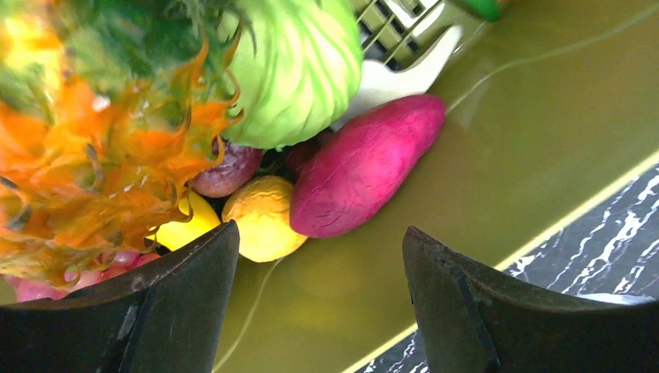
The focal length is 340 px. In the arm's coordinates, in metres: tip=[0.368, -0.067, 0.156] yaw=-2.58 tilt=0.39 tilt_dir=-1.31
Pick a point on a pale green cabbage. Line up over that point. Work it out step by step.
Pale green cabbage: at (298, 79)
Spot straight below the gripper: (314, 202)
Error right in the image ≈ -0.005 m
Error up in the image ≈ 0.060 m
Image right, in the arm's axes = (cos(yaw), sin(yaw)) = (cos(-2.58), sin(-2.58)) = (-0.846, -0.533)
Image up, in the arm's axes = (-sin(yaw), cos(yaw)) = (0.533, -0.846)
Move = error right × image right + error up × image up = -0.005 × (-0.846, -0.533) + 0.060 × (0.533, -0.846) = (0.036, -0.048) m
New position = tip + move = (0.368, -0.067) + (0.036, -0.048) = (0.404, -0.115) m
Distance to move = √(0.036² + (-0.048)²) = 0.060 m
Lined up before moving (within 0.02 m)? 0.060 ≥ 0.02, so no
